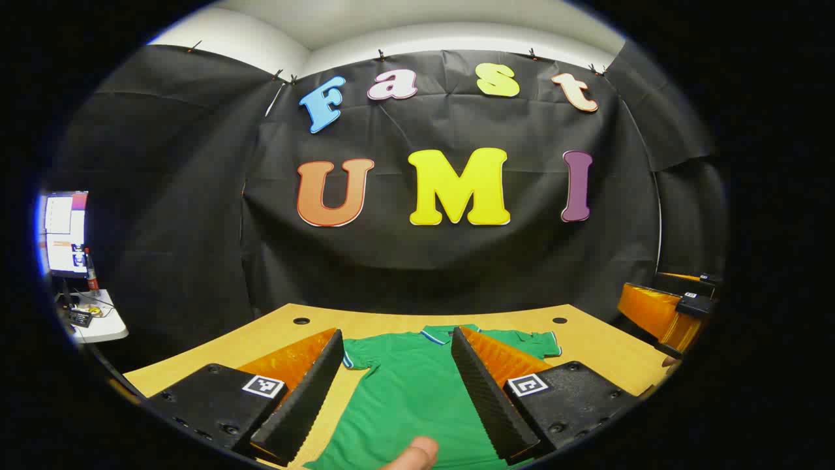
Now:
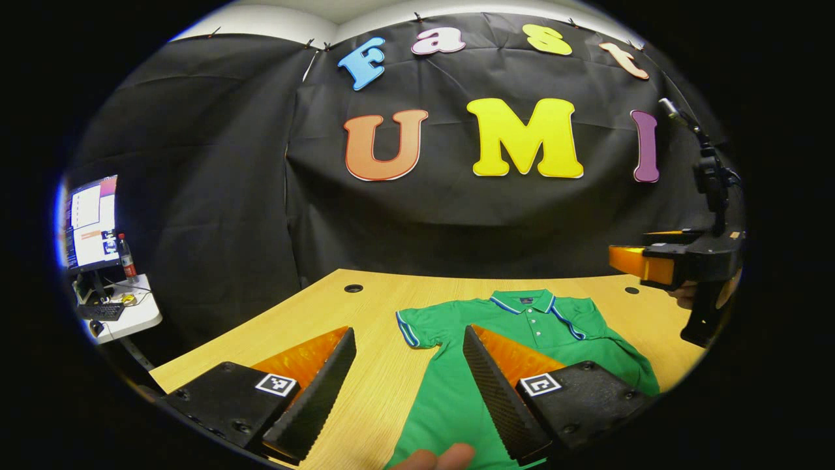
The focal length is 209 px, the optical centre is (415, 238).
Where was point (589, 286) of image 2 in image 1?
[516, 319]
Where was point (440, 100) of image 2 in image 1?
[386, 149]
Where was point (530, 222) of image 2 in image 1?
[459, 265]
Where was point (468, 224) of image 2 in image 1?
[402, 268]
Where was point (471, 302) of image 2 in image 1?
[404, 335]
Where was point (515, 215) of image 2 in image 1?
[445, 259]
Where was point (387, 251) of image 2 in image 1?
[332, 290]
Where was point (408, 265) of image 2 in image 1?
[350, 303]
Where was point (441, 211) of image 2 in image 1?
[379, 256]
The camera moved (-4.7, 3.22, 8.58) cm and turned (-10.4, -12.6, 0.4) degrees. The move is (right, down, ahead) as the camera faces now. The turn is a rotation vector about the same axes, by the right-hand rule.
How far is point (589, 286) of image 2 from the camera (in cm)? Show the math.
Same point in image 1: (516, 319)
Lens distortion: too large to triangulate
Estimated depth ≈ 43.9 cm
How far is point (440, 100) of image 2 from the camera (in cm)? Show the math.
Same point in image 1: (386, 149)
Lens distortion: too large to triangulate
Estimated depth ≈ 55.5 cm
